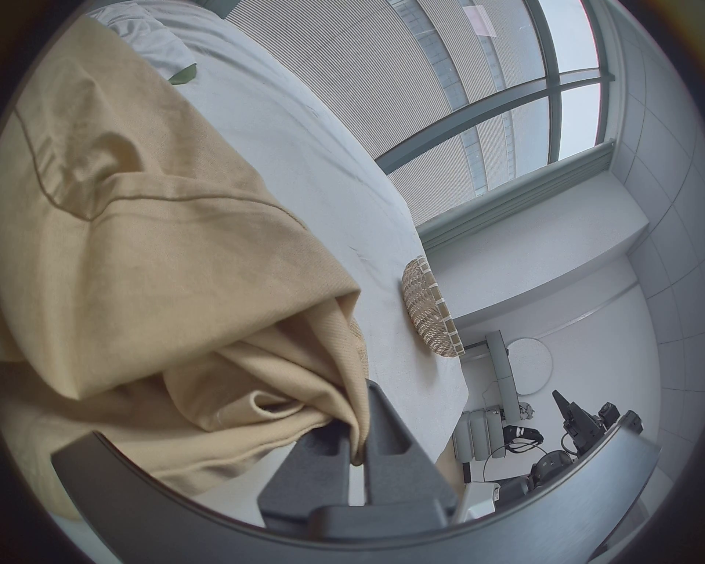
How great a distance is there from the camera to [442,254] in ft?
6.176

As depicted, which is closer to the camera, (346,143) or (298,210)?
(298,210)

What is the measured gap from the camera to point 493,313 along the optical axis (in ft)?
5.703

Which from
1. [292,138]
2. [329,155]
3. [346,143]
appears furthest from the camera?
[346,143]

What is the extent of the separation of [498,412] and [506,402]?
13.0 centimetres

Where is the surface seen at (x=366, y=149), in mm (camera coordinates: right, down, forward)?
(108, -928, 1170)

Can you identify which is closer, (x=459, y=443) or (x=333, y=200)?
(x=333, y=200)

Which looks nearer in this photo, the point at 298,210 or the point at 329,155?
the point at 298,210

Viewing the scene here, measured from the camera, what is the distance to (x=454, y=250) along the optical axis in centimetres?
180.8

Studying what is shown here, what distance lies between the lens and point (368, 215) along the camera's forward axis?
1.595 ft

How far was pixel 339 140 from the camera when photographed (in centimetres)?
59.0

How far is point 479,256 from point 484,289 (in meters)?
0.332

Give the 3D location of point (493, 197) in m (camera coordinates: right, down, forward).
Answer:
(1.237, -0.737, 1.328)

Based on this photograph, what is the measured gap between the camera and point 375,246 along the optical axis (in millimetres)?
439

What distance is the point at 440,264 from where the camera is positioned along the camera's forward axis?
1872mm

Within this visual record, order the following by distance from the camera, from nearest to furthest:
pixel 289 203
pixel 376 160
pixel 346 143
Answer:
pixel 289 203, pixel 346 143, pixel 376 160

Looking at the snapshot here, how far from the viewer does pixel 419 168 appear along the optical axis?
1226 millimetres

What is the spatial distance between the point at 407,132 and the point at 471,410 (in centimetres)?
282.7

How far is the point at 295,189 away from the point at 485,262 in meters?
1.921

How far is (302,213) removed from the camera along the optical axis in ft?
0.842

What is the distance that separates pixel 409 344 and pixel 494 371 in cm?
199.2

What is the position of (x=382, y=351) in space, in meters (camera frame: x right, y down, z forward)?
(0.050, 0.110, 0.291)

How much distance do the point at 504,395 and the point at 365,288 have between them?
87.56 inches
